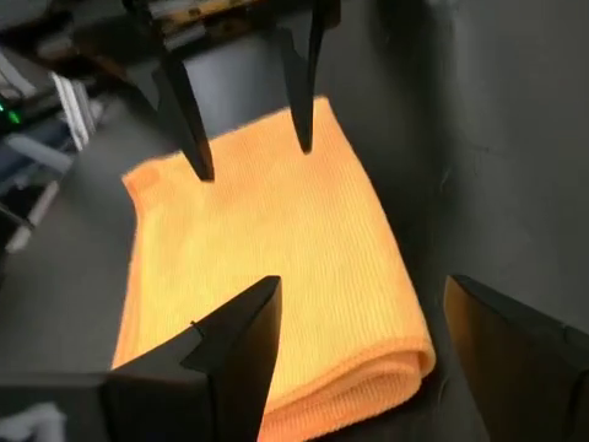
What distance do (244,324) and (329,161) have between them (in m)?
0.165

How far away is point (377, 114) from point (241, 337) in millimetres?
224

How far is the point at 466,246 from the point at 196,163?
0.130 m

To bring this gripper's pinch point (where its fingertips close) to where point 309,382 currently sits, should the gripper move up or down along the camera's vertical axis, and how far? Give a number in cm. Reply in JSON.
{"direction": "down", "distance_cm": 4.1}

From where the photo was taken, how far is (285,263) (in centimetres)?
19.9

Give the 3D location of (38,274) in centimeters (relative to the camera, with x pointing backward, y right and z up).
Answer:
(-33.2, -20.4, -4.3)

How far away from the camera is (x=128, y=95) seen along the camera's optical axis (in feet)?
1.579

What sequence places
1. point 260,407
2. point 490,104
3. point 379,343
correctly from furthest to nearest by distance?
point 490,104 → point 379,343 → point 260,407

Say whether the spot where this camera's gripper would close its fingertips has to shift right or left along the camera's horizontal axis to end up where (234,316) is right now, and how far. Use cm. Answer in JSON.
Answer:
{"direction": "left", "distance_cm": 3.1}

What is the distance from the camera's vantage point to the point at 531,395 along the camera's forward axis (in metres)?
0.065

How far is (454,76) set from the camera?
251mm

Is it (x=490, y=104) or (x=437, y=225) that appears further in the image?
(x=490, y=104)

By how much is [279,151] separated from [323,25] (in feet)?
0.277

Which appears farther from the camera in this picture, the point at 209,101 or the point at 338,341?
the point at 209,101

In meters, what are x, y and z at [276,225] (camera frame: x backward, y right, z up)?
(-0.219, -0.009, -0.002)

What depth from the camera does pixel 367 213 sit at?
190 millimetres

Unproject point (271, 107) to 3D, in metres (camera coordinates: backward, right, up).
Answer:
(-0.325, -0.018, 0.092)

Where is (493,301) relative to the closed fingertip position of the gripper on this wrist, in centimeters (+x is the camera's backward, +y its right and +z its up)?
(2.5, 2.4, 0.2)

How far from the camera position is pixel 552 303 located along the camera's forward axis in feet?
0.489

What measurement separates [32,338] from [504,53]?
37.1cm

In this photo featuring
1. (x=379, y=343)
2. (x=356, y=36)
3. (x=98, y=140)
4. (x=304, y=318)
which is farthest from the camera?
(x=98, y=140)

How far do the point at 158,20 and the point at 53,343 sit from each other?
0.218m

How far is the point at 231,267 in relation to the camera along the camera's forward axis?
22.0cm

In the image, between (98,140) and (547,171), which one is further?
(98,140)

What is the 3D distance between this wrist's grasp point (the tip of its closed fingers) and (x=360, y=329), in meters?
0.048

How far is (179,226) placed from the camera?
0.864 feet

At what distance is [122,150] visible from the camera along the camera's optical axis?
15.83 inches
